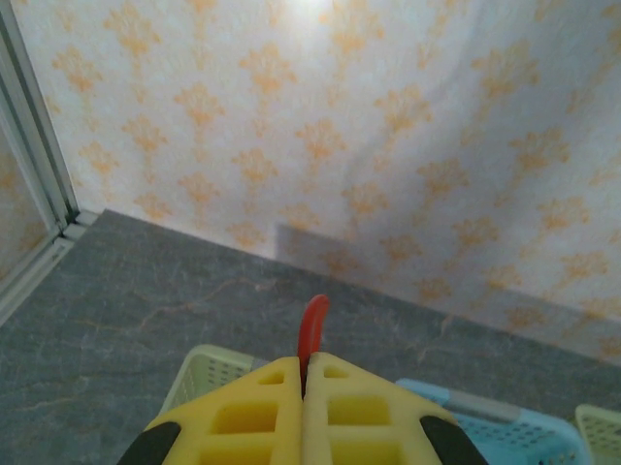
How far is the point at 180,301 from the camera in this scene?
505 millimetres

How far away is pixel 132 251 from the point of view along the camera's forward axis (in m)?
0.543

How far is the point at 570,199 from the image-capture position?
411mm

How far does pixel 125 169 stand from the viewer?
0.518 meters

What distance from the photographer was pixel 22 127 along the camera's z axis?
0.461 m

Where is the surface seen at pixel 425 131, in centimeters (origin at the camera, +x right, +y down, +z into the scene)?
(12.3, -10.5, 39.2)

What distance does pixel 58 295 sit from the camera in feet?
1.565

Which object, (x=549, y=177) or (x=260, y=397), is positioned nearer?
(x=260, y=397)

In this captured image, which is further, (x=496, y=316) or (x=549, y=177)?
(x=496, y=316)

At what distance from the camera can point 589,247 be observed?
0.449 metres

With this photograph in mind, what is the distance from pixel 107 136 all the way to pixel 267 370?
0.497 meters

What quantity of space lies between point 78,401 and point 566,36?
0.577m

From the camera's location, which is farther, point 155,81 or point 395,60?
point 155,81

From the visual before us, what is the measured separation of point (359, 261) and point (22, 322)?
1.408 ft

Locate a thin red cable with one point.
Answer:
(312, 325)

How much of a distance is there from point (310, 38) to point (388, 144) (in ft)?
0.443

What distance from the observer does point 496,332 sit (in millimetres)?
572

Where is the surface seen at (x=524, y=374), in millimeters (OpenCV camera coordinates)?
(309, 199, 534)
